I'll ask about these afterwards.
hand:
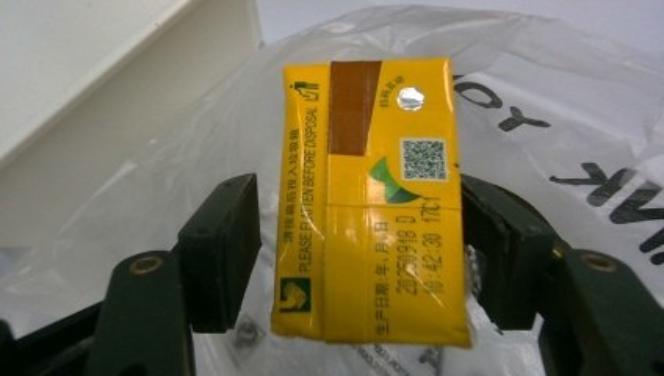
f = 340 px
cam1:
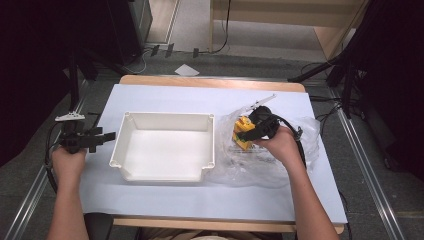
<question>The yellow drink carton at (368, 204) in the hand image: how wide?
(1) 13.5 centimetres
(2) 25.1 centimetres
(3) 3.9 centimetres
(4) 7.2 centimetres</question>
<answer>(3) 3.9 centimetres</answer>
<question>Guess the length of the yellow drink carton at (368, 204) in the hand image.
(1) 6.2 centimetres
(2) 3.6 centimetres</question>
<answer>(1) 6.2 centimetres</answer>
